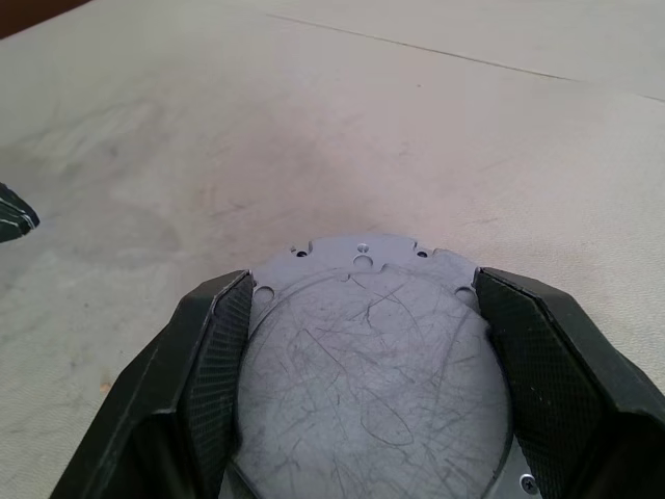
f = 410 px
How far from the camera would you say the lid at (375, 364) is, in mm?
~83 millimetres

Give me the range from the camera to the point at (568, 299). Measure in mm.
~72 millimetres

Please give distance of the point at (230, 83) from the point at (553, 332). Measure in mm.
~226 millimetres

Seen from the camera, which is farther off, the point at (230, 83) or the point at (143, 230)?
the point at (230, 83)

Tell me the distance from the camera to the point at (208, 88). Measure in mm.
~239 millimetres

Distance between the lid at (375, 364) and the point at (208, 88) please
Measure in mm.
~212 millimetres

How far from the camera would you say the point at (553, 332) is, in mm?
~67 millimetres

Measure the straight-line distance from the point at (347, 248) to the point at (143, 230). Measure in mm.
~111 millimetres

